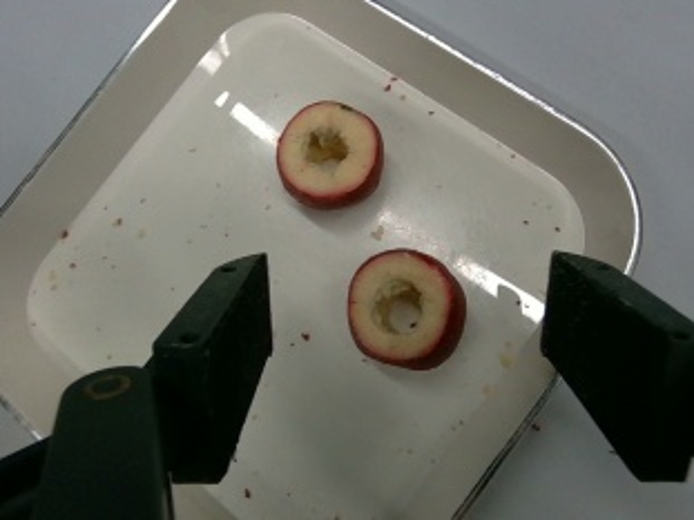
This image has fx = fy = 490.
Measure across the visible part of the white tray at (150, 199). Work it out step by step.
Actual span ≈ 15.1 cm
Opposite edges: (71, 127), (528, 422)
Apparent span = √((528 − 71)² + (422 − 127)²) = 544 px
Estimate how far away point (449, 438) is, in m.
0.129
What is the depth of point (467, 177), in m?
0.140
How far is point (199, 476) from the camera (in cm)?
7.1
